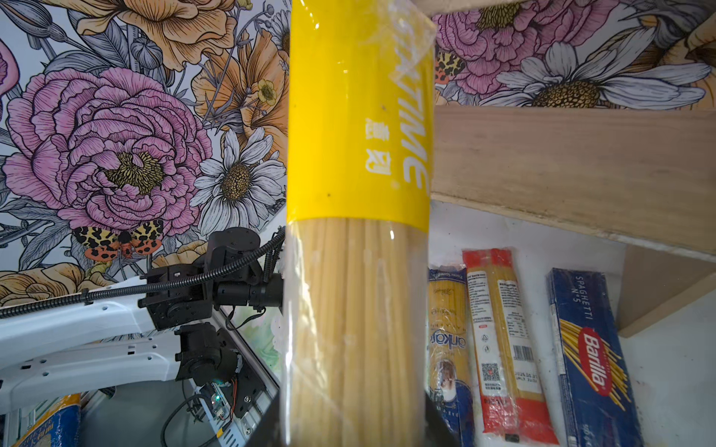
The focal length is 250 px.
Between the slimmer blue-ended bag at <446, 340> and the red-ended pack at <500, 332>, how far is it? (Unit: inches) About 3.3 in apart.
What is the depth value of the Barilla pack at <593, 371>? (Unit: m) 0.334 m.
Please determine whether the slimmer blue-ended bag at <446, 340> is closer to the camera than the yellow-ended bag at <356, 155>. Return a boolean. False
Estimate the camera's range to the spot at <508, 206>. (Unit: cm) About 31.4 cm from the camera.
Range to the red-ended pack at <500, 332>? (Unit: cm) Approximately 40.3 cm.
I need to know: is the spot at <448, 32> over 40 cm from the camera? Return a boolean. True
